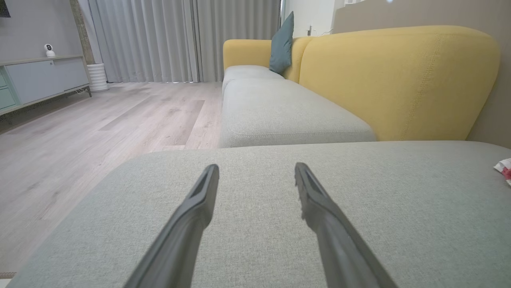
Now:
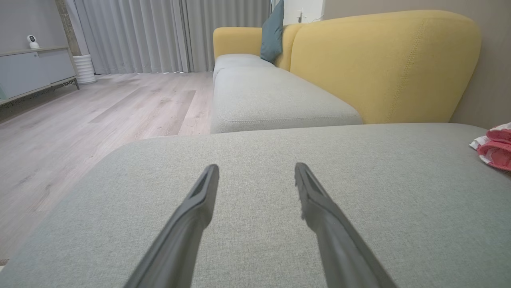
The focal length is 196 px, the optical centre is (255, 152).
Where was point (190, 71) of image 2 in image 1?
[199, 81]
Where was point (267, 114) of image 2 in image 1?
[277, 128]
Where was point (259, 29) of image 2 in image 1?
[269, 42]
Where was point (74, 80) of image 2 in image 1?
[87, 87]
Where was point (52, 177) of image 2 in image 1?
[60, 184]
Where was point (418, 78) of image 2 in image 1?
[435, 94]
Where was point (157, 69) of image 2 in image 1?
[167, 78]
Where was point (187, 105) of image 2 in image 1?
[195, 115]
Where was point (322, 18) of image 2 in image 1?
[332, 32]
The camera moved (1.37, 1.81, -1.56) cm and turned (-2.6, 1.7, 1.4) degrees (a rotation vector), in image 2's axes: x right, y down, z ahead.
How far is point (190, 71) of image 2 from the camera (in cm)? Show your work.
In image 1: (199, 81)
Lens distortion: small
With the camera's turn undone = (199, 81) rotated by (2.6, -1.7, -1.4) degrees = (190, 72)
Shift in y = 72 - 71 = 1 px, too small to triangulate
Depth: about 343.8 cm
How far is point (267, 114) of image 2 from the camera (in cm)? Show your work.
In image 1: (277, 128)
Lens distortion: small
With the camera's turn undone = (277, 128) rotated by (2.6, -1.7, -1.4) degrees = (271, 119)
Shift in y = 119 - 114 = 5 px, too small to triangulate
Depth: about 67.2 cm
